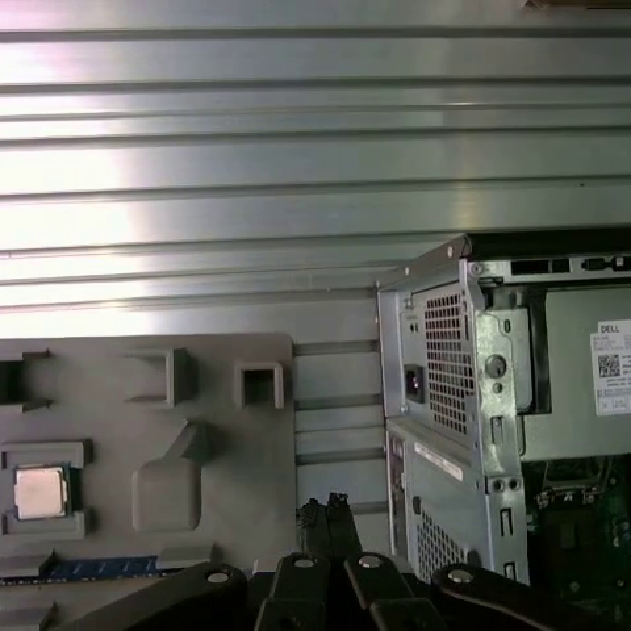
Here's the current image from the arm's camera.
From the image, the width of the cpu is estimated at 0.03 metres.
Seen from the camera, the cpu lies at a depth of 0.34 metres.
